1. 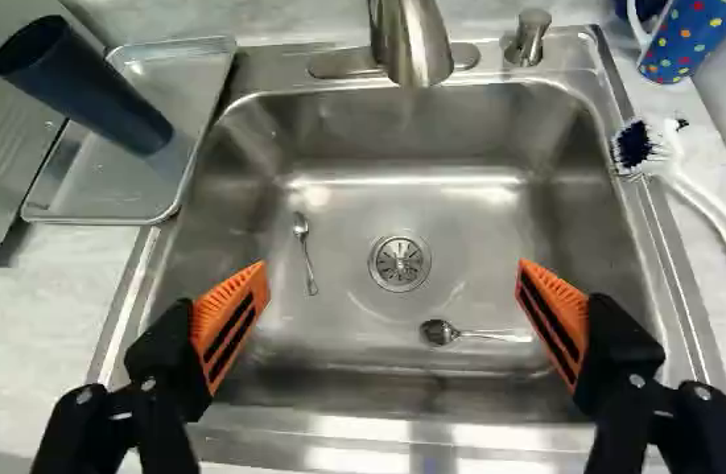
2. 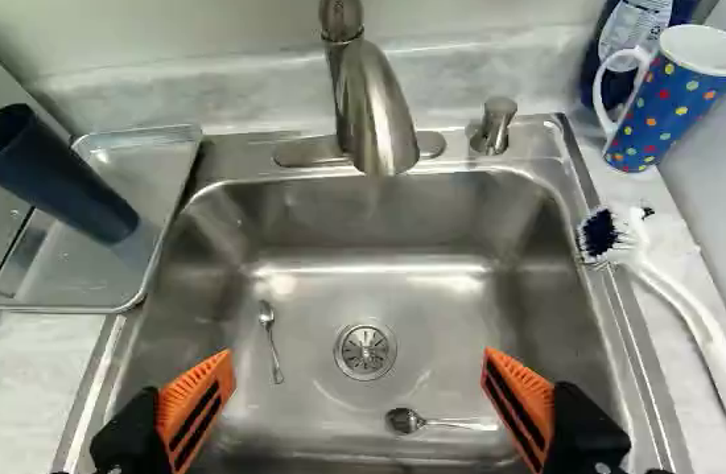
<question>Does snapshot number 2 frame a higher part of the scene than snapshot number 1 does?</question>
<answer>Yes.</answer>
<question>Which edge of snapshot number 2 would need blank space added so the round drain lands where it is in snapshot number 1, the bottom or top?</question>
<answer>Bottom.</answer>
